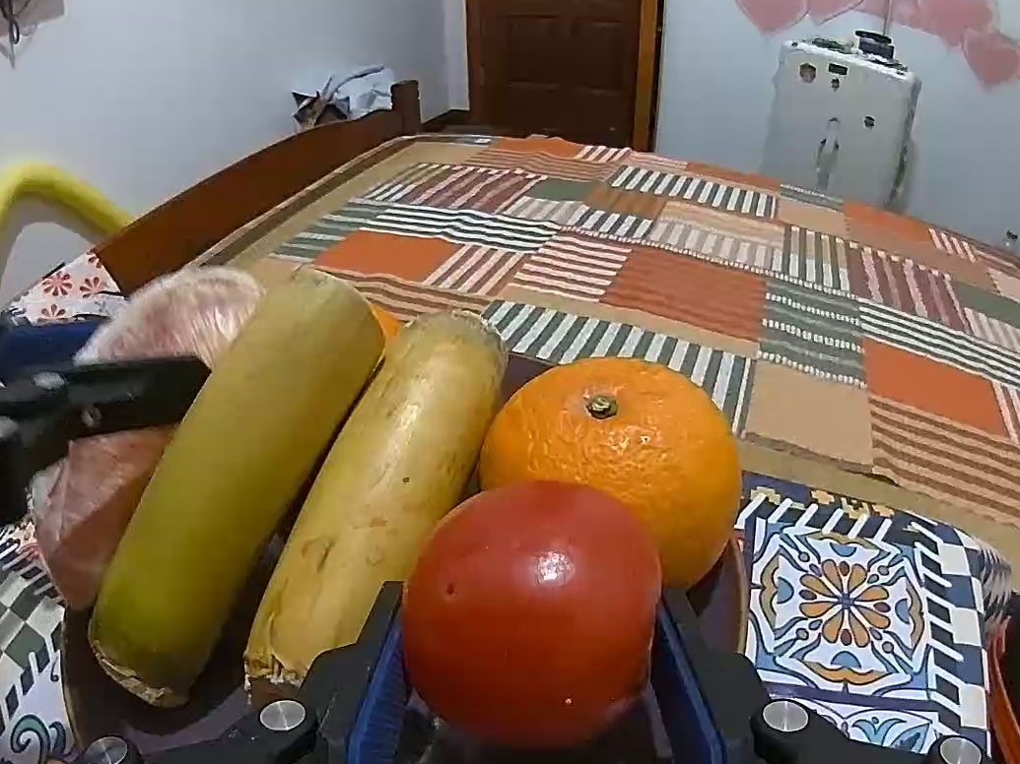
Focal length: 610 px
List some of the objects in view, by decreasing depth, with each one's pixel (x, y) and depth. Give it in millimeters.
white suitcase: [843, 115], 1201 mm
green cylindrical vegetable: [405, 455], 137 mm
orange fruit: [642, 433], 131 mm
green cylindrical vegetable: [252, 436], 128 mm

